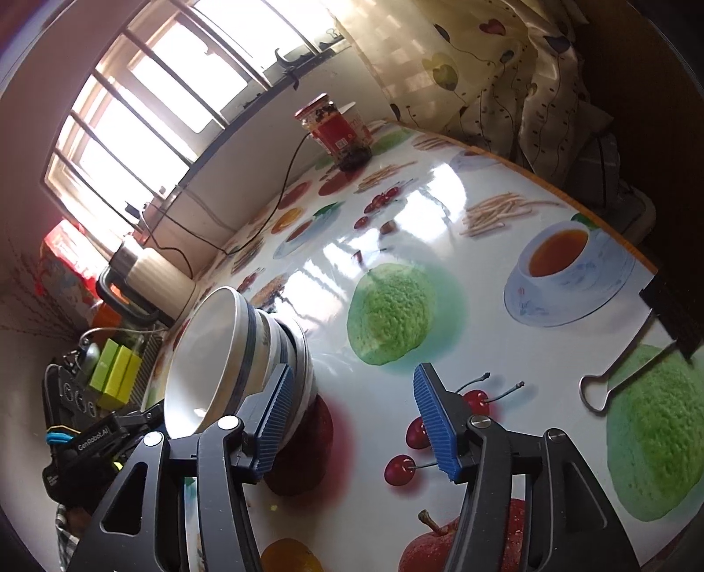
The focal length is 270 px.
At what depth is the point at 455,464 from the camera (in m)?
0.06

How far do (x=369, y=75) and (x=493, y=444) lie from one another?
0.70 meters

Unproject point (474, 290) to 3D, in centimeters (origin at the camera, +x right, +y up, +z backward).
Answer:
(7.9, 0.5, -16.2)

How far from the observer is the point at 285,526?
13.5 centimetres

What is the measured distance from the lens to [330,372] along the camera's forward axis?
198 mm

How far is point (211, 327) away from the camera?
191 mm

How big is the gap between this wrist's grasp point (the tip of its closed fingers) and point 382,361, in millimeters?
51

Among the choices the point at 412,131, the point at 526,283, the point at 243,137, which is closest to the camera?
the point at 526,283

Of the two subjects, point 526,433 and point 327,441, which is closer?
point 526,433

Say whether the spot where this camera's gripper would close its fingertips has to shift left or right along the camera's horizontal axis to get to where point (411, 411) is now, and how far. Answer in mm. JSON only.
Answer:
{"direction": "right", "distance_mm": 33}

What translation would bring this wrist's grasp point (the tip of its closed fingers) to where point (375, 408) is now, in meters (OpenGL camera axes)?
(0.014, -0.031, -0.029)

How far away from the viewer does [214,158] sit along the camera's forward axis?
550 mm

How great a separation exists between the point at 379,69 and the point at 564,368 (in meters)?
0.58

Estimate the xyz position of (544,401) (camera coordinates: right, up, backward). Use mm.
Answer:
(94, -50, -100)

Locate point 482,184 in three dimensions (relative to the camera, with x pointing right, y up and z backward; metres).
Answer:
(0.117, 0.103, -0.207)

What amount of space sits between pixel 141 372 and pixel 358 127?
2.499 feet

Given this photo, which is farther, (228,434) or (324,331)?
(324,331)

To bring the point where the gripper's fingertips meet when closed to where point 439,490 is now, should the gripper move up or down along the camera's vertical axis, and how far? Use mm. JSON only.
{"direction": "down", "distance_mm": 59}

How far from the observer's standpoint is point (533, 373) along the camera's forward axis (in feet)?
0.37

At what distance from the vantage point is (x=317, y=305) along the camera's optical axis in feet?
0.84

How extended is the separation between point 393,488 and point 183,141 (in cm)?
85.6

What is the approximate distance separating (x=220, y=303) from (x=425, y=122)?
1.643ft

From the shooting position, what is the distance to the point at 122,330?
1.907ft

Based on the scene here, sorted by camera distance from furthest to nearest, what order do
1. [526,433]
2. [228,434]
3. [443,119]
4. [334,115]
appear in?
1. [443,119]
2. [334,115]
3. [526,433]
4. [228,434]

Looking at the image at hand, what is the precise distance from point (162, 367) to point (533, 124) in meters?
0.86

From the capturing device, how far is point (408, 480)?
11.8 cm

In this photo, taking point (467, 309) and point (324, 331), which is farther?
point (324, 331)
